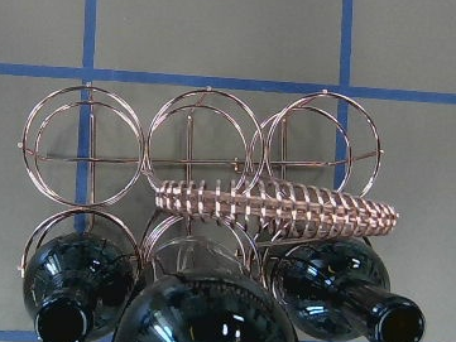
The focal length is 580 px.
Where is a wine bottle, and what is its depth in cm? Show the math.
Pixel: (80, 278)
Opposite edges: (27, 307), (132, 266)
Size in the image = √((132 − 27)² + (307 − 266)²) = 113 px
Real size ≈ 7.0 cm
Depth = focal length × real size / size in the image = 580 × 7.0 / 113 = 35.9 cm
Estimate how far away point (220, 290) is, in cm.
20.9
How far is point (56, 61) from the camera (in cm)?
52.1
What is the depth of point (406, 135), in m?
0.547
